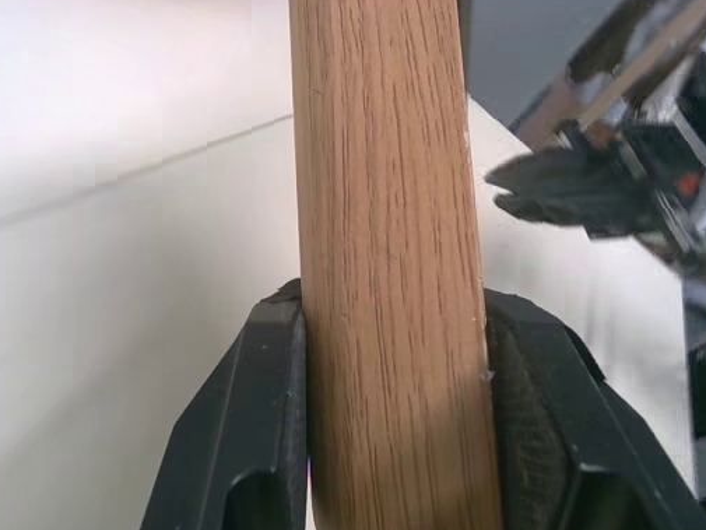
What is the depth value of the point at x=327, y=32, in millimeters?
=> 89 millimeters
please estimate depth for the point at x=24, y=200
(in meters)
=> 0.233 meters
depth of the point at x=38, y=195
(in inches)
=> 9.4 inches
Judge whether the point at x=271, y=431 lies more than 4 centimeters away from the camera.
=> Yep
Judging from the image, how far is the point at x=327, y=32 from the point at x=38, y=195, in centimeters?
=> 20.2 centimeters
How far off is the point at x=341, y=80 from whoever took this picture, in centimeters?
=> 8.7 centimeters
